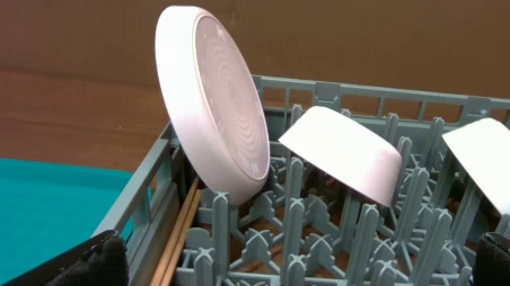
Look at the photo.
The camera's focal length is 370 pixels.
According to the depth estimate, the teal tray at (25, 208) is 34.1 cm from the camera.
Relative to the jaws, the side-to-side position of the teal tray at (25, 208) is 25.8 cm left.
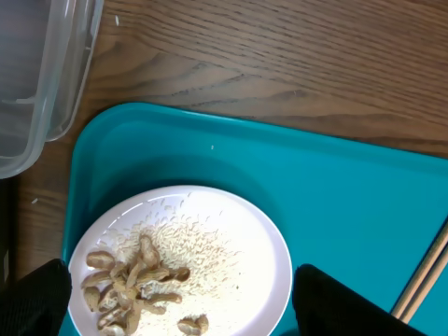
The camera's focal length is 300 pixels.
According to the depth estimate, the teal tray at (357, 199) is 26.5 cm from the camera.
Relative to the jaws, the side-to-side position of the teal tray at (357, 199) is 15.3 cm right.
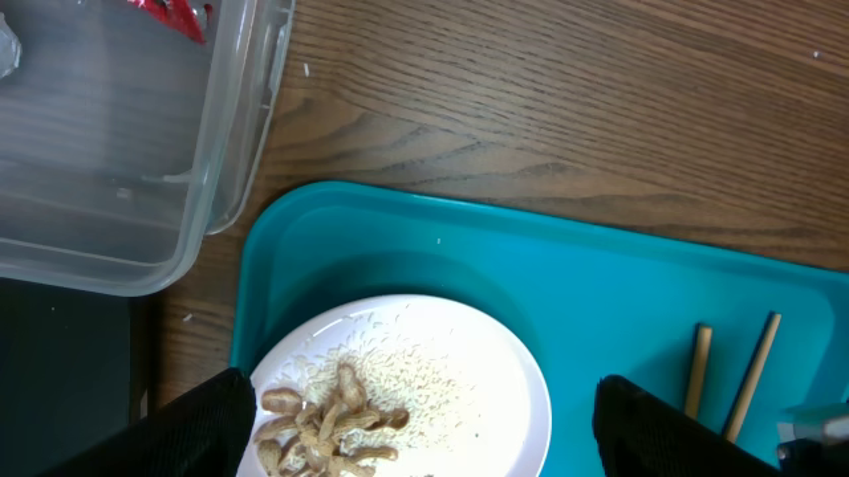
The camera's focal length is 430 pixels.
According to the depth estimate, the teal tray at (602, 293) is 27.1 cm from the camera.
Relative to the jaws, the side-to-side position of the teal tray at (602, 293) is 11.2 cm right.
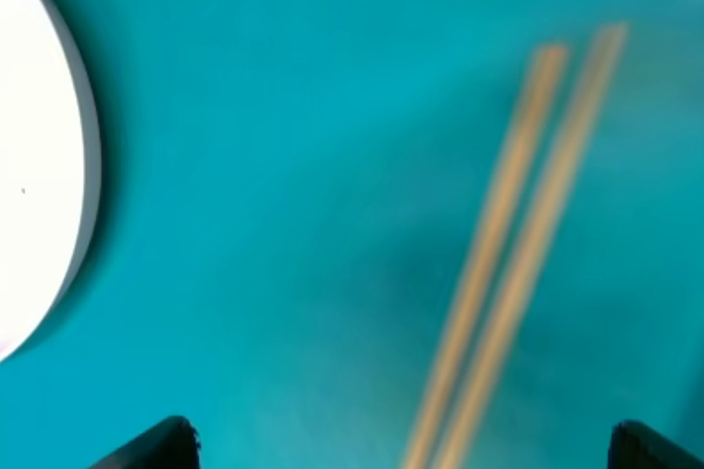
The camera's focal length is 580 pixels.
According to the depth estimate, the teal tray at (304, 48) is 18.8 cm from the camera.
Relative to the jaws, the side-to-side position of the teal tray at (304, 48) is 3.2 cm left.
